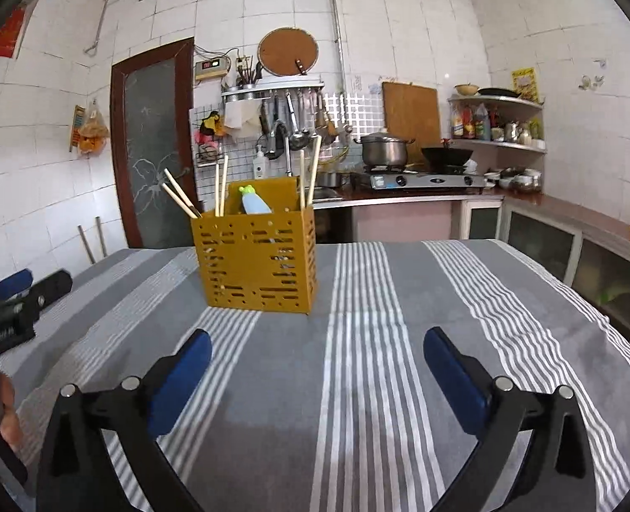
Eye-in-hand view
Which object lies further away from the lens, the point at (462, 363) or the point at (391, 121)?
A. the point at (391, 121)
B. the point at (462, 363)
A
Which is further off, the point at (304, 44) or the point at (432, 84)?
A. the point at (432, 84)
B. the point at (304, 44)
A
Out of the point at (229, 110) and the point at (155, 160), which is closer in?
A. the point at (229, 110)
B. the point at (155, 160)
A
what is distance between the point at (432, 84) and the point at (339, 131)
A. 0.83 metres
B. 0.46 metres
A
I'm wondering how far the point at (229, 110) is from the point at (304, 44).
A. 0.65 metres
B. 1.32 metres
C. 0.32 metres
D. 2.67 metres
A
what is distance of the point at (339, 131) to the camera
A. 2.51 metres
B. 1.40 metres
B
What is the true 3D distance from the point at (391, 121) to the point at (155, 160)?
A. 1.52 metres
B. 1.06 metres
A
